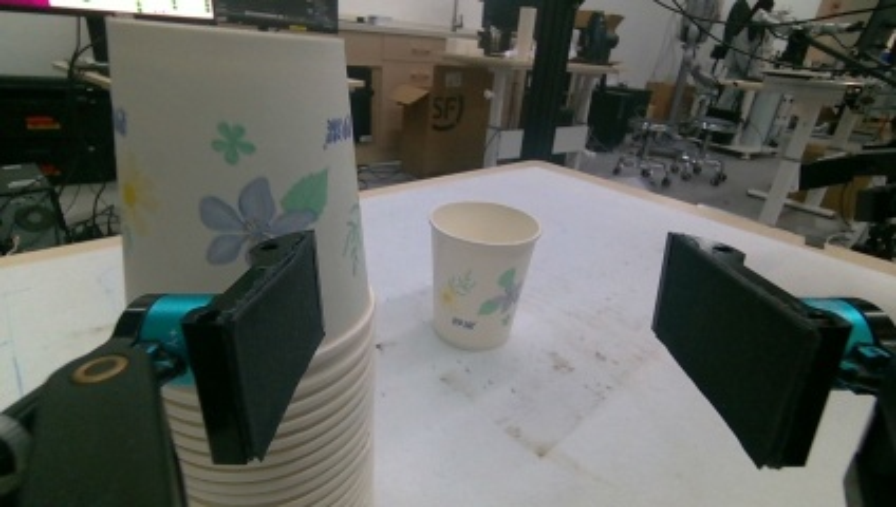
Question: Would the single cup go between two walls 10 centimeters apart? Return JSON.
Answer: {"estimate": true}

Question: Compute the real length of the single cup. Report lengths in centimetres. Return JSON.
Answer: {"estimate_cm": 10.0}

Question: Along the viewing direction, how far away is the single cup (centimetres)? Return JSON.
Answer: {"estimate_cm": 26.6}

